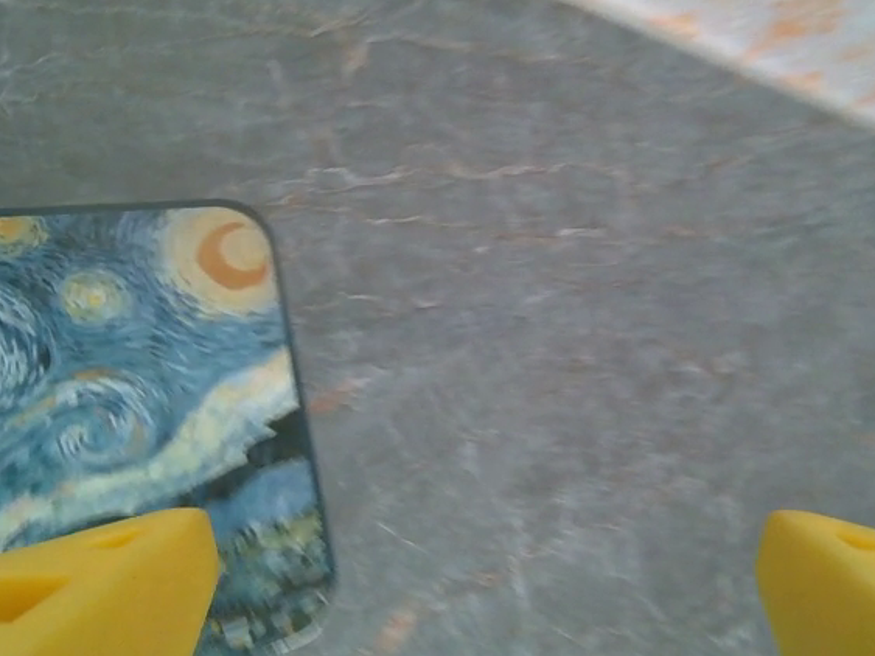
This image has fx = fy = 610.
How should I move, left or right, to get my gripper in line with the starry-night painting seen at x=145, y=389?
Left.

